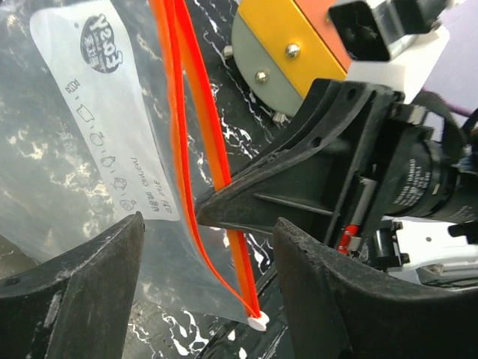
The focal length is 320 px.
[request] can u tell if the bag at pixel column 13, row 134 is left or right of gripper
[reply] left
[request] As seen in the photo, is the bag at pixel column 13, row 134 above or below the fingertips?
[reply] above
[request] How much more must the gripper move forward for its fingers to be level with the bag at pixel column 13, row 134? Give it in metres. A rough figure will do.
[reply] 0.20 metres
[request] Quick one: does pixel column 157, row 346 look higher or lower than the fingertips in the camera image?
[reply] lower
